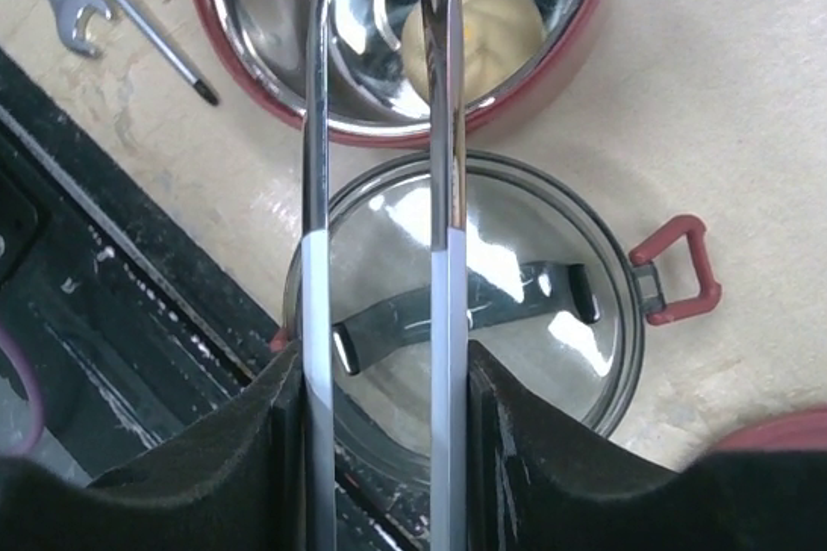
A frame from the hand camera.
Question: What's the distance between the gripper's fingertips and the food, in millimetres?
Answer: Around 166 mm to the food.

